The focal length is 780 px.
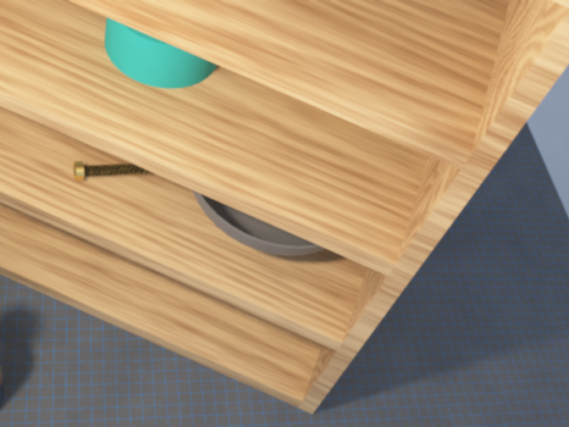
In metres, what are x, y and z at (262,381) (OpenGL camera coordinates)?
(-0.023, -0.176, -0.817)

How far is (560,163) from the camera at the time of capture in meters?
2.515

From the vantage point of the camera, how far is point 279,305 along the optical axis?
718 millimetres

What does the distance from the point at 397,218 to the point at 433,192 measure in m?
0.063

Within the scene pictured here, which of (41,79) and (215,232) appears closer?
(41,79)

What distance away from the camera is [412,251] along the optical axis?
590 millimetres

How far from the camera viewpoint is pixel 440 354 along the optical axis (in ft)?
2.997

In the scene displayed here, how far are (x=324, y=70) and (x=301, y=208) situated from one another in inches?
5.35

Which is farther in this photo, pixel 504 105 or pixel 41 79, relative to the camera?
pixel 41 79

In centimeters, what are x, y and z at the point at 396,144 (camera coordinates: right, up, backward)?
(9.8, 6.0, -68.8)

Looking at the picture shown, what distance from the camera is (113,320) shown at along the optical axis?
32.36 inches

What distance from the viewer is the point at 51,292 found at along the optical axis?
2.698 feet

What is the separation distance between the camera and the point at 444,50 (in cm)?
56.1

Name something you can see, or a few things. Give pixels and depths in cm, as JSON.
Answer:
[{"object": "bolt", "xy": [106, 169], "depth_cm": 74.3}]

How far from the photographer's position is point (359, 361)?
88.0 cm

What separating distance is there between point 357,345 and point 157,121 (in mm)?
267

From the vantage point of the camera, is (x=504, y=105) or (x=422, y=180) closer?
(x=504, y=105)

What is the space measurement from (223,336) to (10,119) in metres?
0.313
